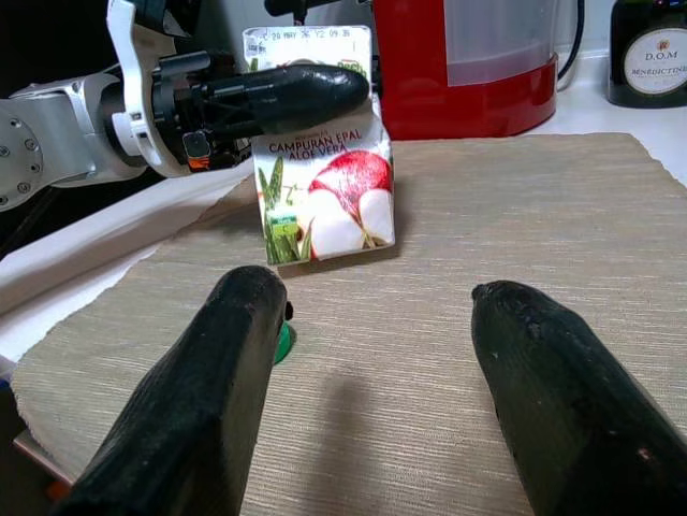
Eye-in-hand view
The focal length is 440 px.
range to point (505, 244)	23 cm
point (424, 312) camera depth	19 cm
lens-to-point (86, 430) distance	18 cm
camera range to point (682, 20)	37 cm
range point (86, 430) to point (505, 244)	21 cm
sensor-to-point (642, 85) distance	40 cm
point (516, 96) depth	39 cm
